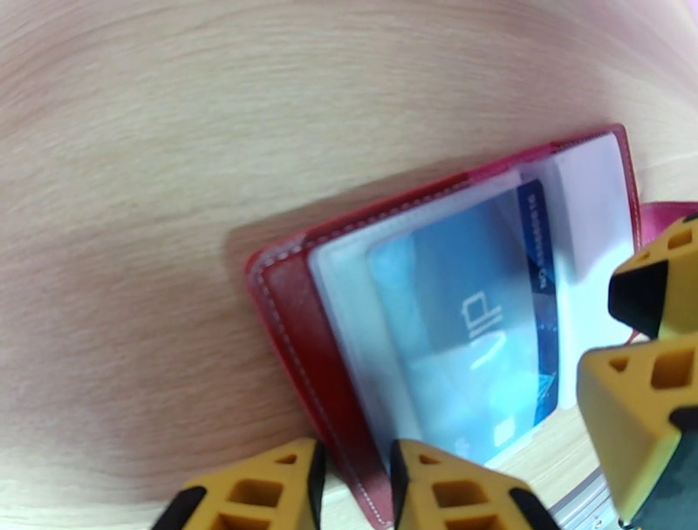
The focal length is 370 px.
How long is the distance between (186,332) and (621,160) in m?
0.17

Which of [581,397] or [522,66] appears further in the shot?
[522,66]

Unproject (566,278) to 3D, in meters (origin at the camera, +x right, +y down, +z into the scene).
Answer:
(0.071, 0.002, 0.105)

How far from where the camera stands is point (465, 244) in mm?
88

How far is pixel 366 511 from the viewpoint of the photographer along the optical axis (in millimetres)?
98

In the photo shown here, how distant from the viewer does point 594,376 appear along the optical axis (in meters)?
0.06

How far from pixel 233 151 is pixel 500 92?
7.8 cm

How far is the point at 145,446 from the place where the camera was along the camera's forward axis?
0.246 feet

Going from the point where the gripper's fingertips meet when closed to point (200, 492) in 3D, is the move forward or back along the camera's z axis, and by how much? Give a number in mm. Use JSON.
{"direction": "back", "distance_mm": 31}

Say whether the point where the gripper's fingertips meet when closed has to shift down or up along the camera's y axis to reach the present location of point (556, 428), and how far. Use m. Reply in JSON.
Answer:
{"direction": "down", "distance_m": 0.022}

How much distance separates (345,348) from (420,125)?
0.187 ft

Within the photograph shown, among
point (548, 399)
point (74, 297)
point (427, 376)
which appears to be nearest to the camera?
point (74, 297)

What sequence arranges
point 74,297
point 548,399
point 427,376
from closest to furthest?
point 74,297 → point 427,376 → point 548,399

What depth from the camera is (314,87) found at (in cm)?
7.5

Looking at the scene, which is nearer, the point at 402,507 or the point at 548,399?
the point at 402,507

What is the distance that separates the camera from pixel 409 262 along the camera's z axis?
83 mm

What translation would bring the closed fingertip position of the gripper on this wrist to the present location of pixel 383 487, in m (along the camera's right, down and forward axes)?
(0.007, 0.017, 0.006)

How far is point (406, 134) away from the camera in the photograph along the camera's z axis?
8.5cm

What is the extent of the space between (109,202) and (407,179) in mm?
70

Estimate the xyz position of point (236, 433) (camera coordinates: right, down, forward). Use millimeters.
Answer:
(-29, 41, 83)

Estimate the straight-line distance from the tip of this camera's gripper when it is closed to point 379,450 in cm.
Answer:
0.5

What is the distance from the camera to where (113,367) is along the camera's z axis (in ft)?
0.23

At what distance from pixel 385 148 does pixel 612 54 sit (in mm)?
143

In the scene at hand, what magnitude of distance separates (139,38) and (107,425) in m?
0.09

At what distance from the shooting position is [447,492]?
70 mm

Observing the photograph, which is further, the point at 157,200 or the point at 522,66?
the point at 522,66

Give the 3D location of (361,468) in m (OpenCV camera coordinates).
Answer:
(0.003, 0.055, 0.091)
